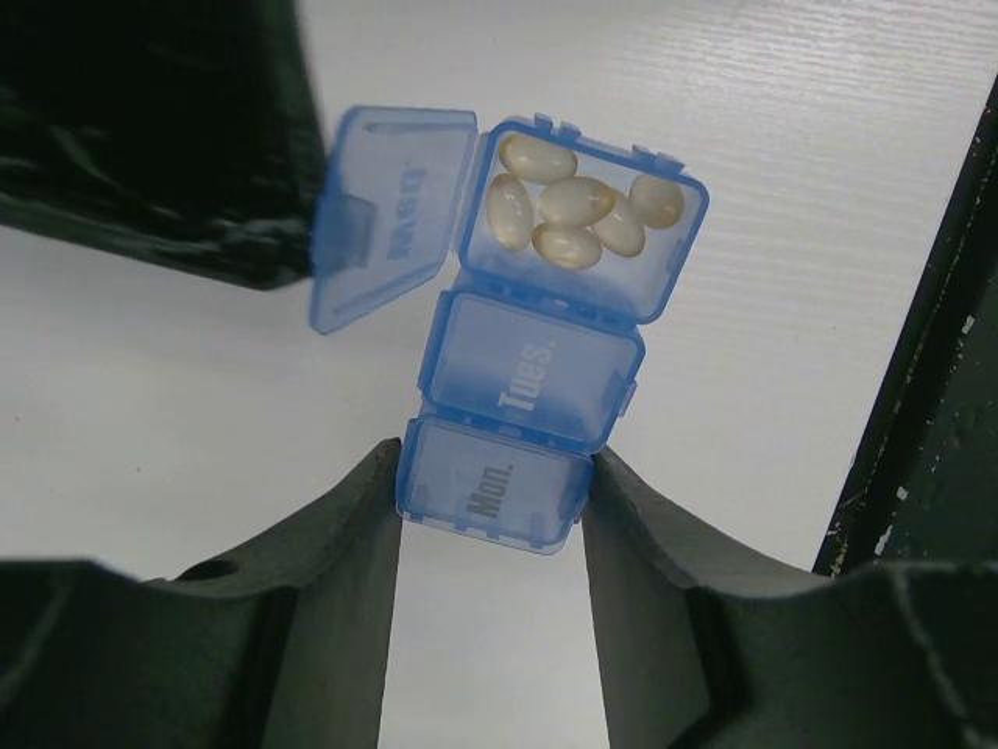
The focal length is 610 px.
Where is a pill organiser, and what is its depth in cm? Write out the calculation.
Location: (569, 230)
Endpoints: (411, 518), (538, 116)
Apparent size = √((538 - 411)² + (518 - 116)²) = 422 px
Physical size ≈ 8.4 cm
Distance = focal length · physical size / apparent size = 610 · 8.4 / 422 = 12.1 cm
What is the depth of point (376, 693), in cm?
11.4
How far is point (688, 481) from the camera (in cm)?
27.8
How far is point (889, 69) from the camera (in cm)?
22.0
